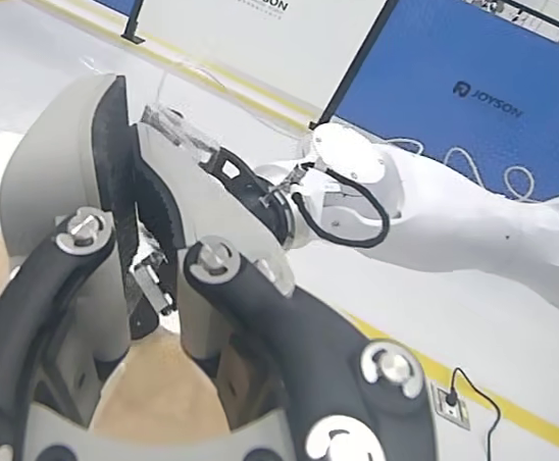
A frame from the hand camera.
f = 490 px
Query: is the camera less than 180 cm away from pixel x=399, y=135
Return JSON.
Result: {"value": false}
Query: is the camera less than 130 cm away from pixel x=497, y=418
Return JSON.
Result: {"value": false}
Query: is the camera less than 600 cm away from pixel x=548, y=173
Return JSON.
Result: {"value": true}
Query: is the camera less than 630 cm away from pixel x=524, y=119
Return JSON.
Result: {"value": true}
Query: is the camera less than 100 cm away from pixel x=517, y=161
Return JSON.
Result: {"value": false}
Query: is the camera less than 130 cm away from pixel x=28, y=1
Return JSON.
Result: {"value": false}
